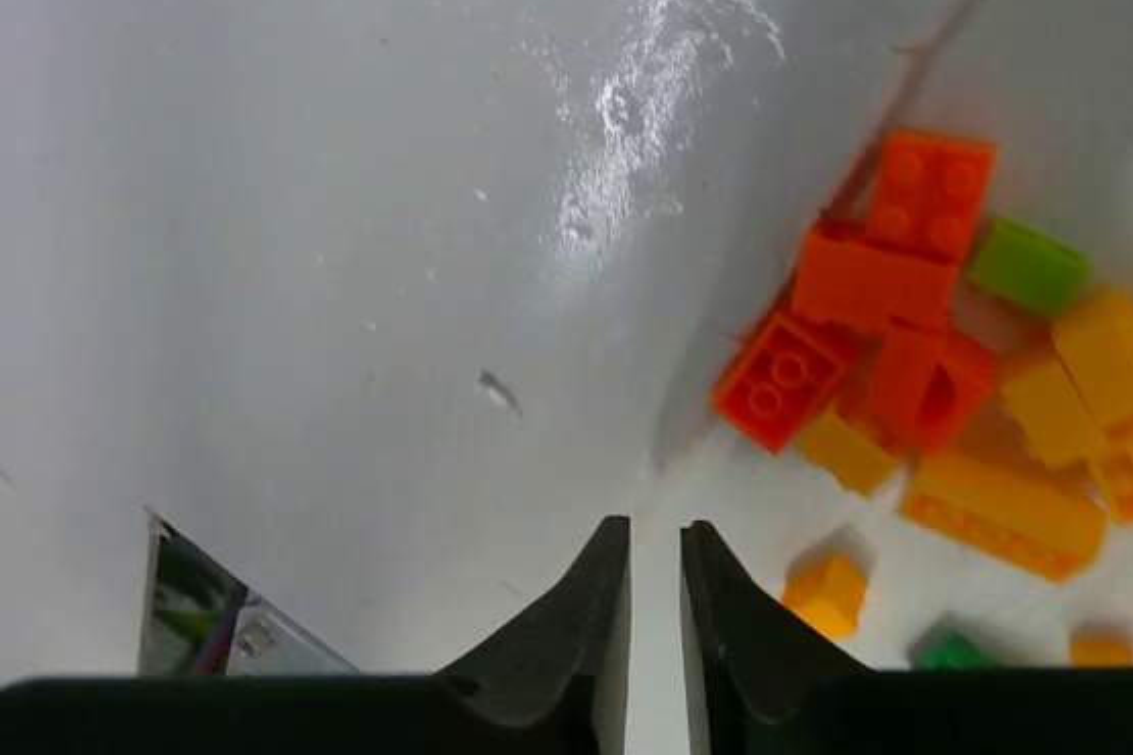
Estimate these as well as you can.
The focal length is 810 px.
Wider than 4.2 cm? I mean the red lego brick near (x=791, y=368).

no

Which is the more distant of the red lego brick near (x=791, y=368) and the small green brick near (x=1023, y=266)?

the red lego brick

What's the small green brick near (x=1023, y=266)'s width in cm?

Looks like 1.1 cm.

